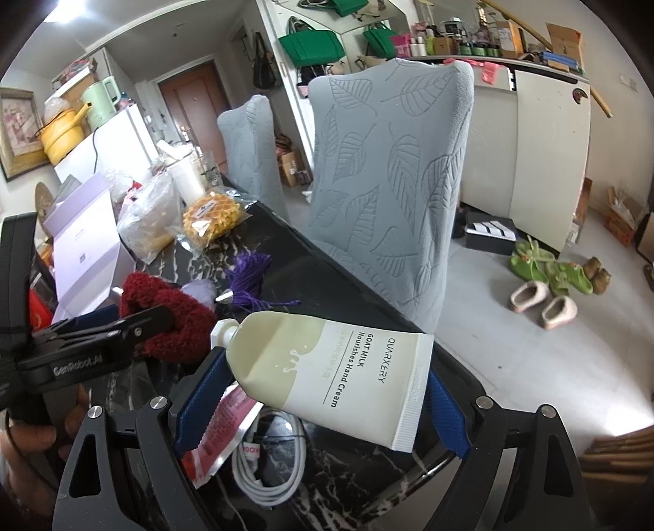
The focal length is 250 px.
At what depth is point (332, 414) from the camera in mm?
85

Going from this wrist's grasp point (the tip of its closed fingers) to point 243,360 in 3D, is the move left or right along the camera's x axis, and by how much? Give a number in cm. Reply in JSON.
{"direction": "left", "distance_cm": 3.6}

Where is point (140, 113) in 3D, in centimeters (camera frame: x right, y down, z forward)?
(-82.8, -75.8, 73.4)

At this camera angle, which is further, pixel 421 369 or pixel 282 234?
pixel 282 234

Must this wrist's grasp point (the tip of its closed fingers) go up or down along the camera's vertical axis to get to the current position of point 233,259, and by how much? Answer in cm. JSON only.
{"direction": "up", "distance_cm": 6.3}

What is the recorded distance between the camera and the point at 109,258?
0.385 metres

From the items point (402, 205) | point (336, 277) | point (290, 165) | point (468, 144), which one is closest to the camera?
point (336, 277)

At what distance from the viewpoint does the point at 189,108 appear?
2772mm

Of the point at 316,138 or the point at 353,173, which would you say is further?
the point at 316,138

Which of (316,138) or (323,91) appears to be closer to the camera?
(323,91)

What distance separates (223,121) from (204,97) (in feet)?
10.621

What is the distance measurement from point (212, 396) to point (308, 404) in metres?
0.039

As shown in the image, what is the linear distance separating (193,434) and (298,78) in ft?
7.149

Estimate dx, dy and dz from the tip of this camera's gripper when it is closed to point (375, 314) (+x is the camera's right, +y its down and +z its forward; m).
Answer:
(0.043, -0.007, 0.077)

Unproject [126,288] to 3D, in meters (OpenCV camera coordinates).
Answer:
(-0.175, 0.009, 0.176)

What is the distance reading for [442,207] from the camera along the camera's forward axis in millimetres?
359

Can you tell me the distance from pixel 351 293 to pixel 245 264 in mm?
134

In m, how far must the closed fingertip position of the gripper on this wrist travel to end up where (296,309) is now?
0.105

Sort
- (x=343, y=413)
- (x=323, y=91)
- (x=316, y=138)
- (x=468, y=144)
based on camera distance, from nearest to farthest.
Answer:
(x=343, y=413) < (x=323, y=91) < (x=316, y=138) < (x=468, y=144)

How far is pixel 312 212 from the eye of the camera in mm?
677

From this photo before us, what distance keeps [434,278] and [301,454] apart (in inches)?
15.37

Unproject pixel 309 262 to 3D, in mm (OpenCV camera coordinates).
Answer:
(-13, -18, 276)

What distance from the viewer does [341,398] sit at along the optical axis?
0.089m

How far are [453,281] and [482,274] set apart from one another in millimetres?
174

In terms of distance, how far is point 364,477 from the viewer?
11.7 cm

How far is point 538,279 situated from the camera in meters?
0.884

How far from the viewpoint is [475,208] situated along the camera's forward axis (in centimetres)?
137.3
